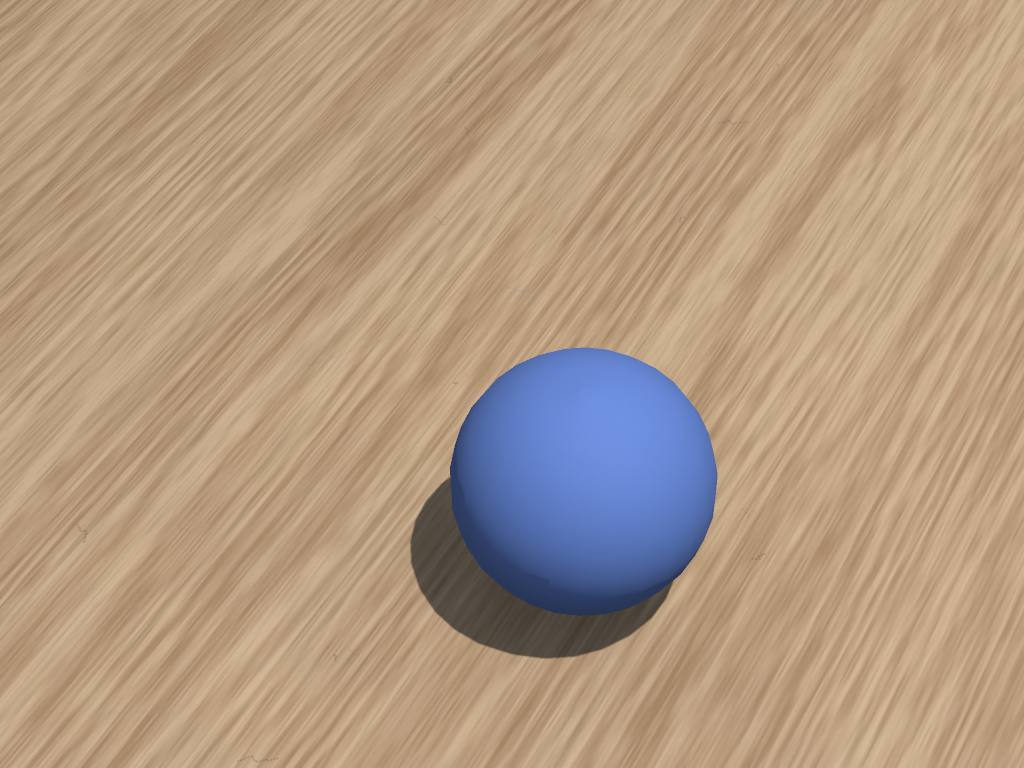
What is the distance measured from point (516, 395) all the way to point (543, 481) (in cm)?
1.7

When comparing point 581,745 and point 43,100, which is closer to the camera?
point 581,745

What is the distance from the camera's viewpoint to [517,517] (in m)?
0.309

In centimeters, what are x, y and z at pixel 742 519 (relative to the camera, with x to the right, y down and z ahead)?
(4.4, 2.6, 35.3)

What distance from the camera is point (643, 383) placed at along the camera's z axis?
316 mm

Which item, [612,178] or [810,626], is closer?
[810,626]

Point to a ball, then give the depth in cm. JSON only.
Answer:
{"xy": [583, 481], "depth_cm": 30.6}

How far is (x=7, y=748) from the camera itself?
12.65 inches

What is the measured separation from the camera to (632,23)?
452 millimetres

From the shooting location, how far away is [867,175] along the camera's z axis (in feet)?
1.364

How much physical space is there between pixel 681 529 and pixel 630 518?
0.011 meters

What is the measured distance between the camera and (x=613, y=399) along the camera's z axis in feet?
1.021

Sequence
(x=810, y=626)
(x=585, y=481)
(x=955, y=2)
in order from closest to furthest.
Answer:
(x=585, y=481)
(x=810, y=626)
(x=955, y=2)

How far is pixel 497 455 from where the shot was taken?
312mm

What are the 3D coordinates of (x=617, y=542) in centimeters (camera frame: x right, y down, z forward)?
(1.7, 2.6, 30.8)

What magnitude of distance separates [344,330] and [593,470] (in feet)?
0.317

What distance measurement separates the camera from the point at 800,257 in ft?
1.309

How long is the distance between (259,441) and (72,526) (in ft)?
0.129
